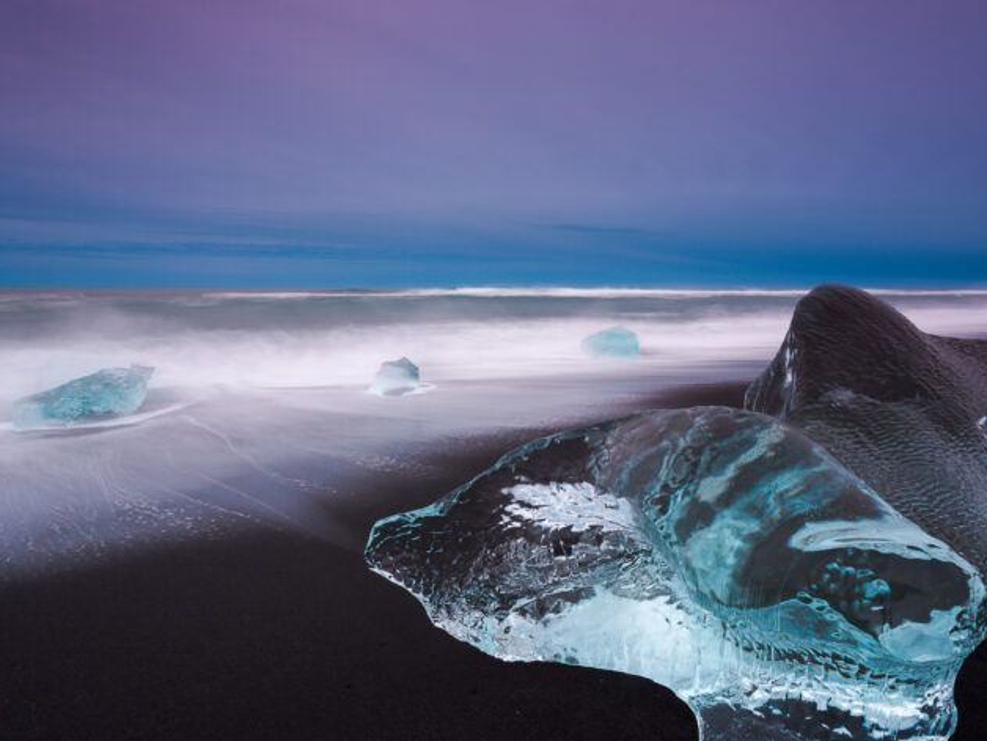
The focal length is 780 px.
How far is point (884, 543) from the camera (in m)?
1.093
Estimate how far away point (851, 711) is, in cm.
124.5
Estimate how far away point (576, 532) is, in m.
1.468
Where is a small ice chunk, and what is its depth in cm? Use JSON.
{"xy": [85, 398], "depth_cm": 363.5}
